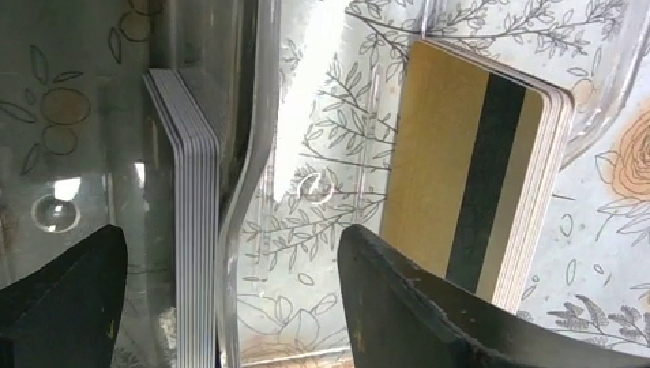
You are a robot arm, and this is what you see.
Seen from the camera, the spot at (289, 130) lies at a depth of 180mm.
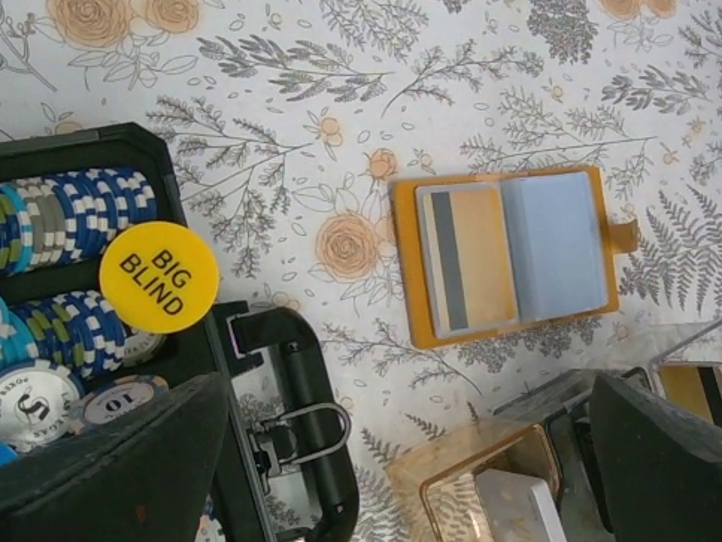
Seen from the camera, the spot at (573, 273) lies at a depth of 424mm.
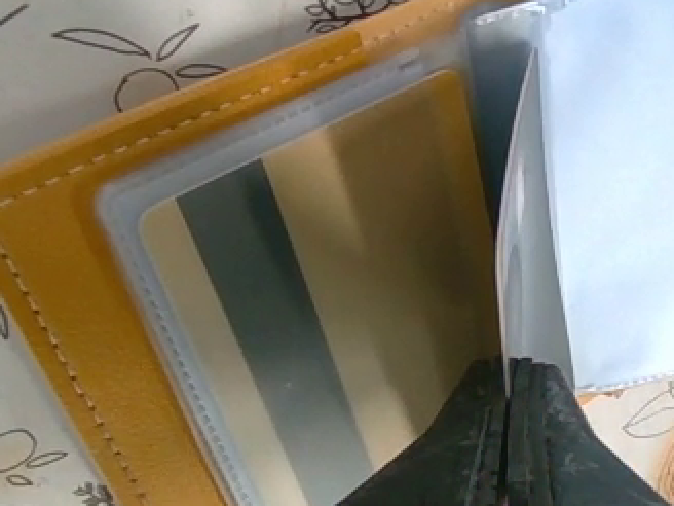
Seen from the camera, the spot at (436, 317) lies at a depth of 150mm.
